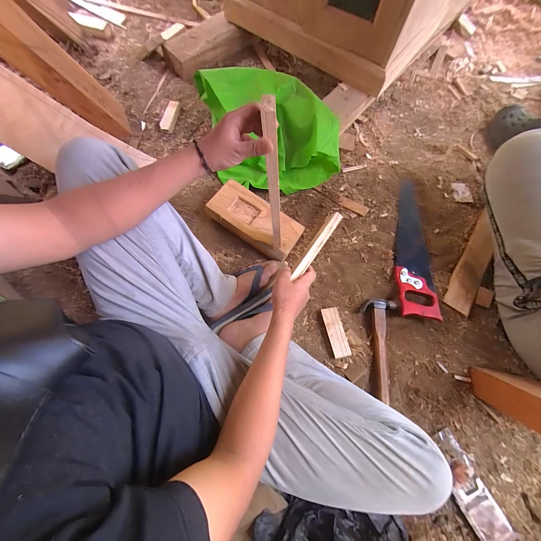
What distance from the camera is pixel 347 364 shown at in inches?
23.02

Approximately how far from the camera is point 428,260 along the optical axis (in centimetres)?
67.4

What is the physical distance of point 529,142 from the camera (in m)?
0.503

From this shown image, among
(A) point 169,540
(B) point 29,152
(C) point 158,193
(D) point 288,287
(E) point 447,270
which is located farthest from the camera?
(E) point 447,270

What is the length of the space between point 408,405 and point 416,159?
77.5cm

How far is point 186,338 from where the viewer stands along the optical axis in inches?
14.61

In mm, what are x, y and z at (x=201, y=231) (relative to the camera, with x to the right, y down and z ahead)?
(-205, -118, 709)

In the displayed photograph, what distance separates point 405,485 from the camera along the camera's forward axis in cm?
32.8

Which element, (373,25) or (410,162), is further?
(410,162)

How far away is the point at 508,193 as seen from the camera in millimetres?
541

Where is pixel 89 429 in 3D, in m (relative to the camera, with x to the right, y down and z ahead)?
(-0.144, 0.126, 0.188)

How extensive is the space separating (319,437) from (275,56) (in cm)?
121.9

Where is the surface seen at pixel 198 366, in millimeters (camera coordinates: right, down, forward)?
(-111, 146, 362)

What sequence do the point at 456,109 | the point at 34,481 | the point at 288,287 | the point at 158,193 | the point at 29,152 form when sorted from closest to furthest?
the point at 34,481 < the point at 158,193 < the point at 288,287 < the point at 29,152 < the point at 456,109

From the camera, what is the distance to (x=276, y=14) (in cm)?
80.0

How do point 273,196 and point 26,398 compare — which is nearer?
point 26,398

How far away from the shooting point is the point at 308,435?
0.360m

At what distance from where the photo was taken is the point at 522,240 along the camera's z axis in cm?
50.7

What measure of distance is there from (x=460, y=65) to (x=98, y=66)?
4.829 ft

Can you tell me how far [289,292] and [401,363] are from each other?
379 mm

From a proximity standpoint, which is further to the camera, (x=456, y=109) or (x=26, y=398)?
(x=456, y=109)

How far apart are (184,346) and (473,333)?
69.8cm

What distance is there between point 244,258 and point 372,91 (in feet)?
2.337
